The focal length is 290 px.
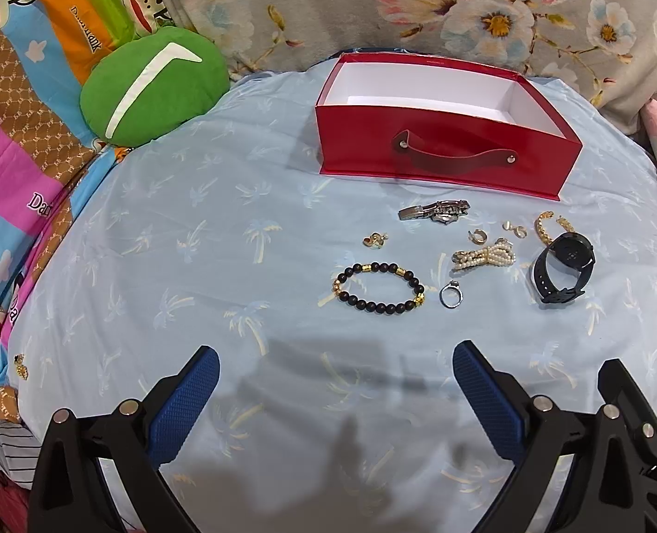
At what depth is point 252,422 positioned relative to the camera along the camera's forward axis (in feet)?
0.619

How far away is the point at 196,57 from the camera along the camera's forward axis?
47.5 centimetres

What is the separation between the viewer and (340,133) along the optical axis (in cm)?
29.4

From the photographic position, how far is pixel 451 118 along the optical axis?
0.248 m

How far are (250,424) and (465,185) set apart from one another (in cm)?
33.7

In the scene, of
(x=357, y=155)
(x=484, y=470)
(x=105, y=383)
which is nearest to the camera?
(x=484, y=470)

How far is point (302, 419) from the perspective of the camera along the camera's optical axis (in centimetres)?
18.8

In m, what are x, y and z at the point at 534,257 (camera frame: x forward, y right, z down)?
(0.242, 0.215, -0.008)

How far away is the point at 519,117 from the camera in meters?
0.370

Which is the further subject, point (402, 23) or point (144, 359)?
point (402, 23)

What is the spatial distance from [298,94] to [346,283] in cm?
42.6

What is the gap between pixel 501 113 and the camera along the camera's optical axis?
40.9cm

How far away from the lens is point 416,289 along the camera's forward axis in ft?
0.771

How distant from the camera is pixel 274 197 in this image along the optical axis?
0.325m

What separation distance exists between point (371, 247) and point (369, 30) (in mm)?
528

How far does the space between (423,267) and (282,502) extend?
23.0 centimetres

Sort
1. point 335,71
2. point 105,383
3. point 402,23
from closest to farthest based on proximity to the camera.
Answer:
point 105,383 < point 335,71 < point 402,23

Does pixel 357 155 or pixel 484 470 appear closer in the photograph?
pixel 484 470

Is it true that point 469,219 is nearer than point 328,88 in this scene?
Yes

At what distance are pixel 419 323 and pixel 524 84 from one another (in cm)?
45.6

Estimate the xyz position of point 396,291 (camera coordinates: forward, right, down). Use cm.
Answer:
(24.1, 5.8, 2.1)

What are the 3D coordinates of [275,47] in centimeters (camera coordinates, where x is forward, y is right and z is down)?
(51.2, -12.5, -50.6)

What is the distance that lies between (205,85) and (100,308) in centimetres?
54.1
